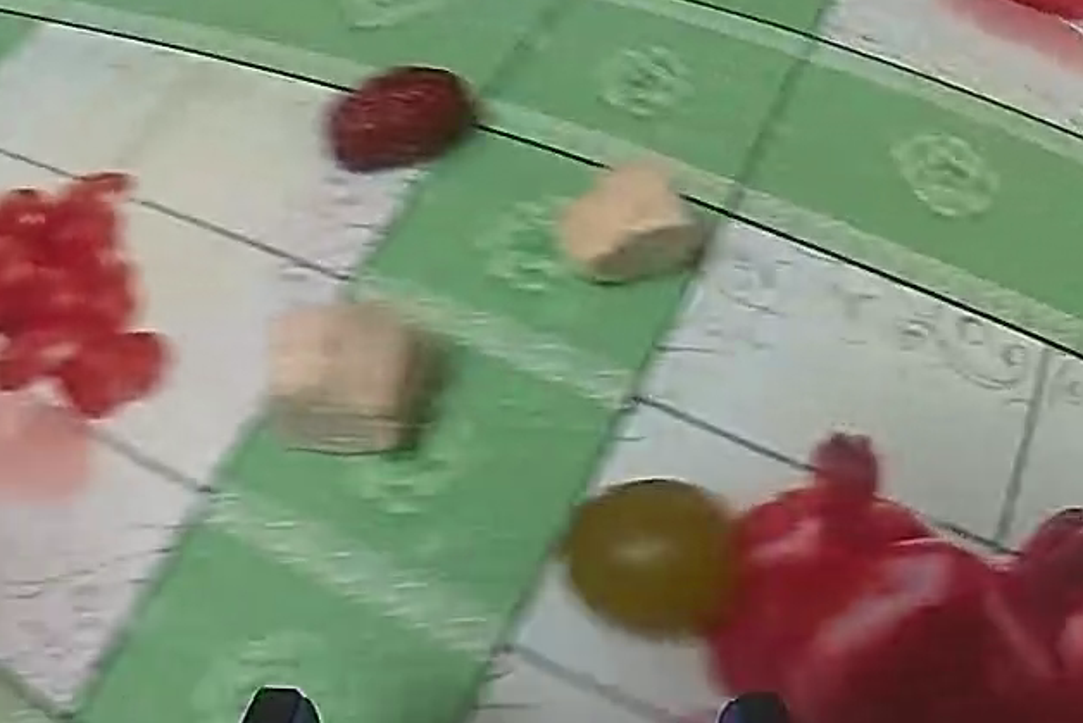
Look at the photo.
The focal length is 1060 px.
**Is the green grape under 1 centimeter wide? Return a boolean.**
False

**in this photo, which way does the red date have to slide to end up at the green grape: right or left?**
Right

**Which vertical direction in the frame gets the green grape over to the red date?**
Up

